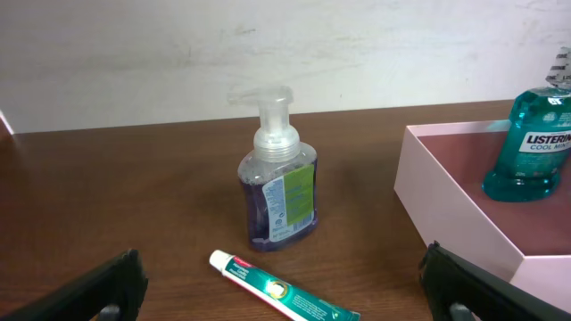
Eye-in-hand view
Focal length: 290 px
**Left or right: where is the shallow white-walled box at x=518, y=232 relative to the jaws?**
Right

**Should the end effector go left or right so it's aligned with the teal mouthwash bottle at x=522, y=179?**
Right

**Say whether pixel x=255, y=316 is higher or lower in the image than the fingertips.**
Lower

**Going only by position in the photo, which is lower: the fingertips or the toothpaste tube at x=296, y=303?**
The toothpaste tube at x=296, y=303

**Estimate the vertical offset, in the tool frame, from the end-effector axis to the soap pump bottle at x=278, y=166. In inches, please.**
1.8 inches down

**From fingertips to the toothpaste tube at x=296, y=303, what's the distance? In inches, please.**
Roughly 6.6 inches

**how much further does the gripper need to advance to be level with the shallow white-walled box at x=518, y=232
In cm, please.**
Roughly 17.5 centimeters

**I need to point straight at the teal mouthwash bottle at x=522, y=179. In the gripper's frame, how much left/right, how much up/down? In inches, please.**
10.7 inches right / 3.6 inches down

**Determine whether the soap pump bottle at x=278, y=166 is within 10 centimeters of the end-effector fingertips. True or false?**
False

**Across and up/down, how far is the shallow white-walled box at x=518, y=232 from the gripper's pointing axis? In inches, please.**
9.9 inches right / 5.3 inches down

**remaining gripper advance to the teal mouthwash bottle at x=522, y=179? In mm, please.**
Roughly 215 millimeters

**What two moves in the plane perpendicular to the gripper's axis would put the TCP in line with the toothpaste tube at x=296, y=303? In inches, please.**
0.4 inches right / 5.5 inches down

